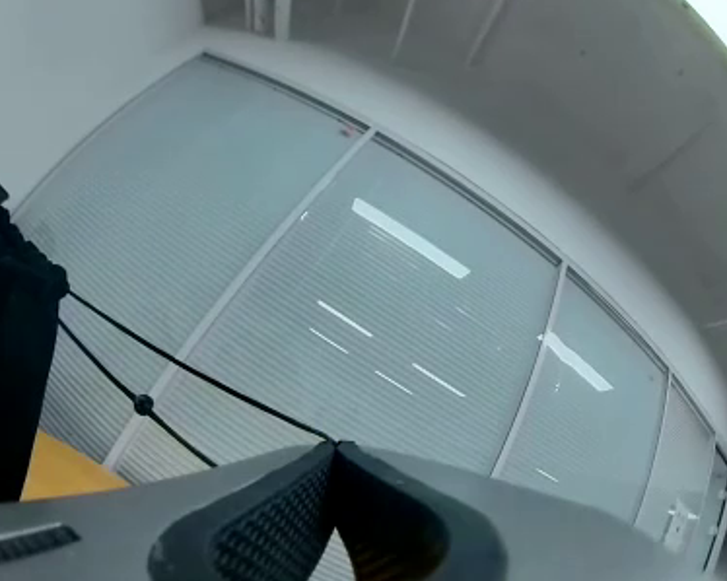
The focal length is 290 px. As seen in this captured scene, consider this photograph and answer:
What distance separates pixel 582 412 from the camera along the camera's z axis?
1066 mm

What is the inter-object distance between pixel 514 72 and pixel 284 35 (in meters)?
1.447

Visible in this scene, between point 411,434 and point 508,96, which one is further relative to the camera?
point 508,96

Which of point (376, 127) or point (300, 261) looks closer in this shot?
point (300, 261)

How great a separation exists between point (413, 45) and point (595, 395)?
86.54 inches

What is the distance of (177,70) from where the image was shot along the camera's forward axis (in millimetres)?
1164

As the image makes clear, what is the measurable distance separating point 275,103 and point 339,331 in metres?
1.091

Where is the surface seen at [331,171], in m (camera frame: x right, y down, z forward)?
(-0.125, -0.477, 1.130)

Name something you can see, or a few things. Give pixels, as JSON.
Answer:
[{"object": "knotted cord", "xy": [144, 407]}]

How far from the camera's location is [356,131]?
124.9 centimetres

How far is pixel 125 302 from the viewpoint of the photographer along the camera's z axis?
795 millimetres

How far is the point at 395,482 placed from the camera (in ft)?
0.244

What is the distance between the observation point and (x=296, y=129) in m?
1.177

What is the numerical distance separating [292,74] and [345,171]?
0.677m

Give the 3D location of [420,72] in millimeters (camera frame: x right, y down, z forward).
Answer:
(350, -1271, 1494)

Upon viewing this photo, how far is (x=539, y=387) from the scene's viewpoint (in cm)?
104.9

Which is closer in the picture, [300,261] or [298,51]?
[300,261]

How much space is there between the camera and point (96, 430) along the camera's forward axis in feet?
2.118
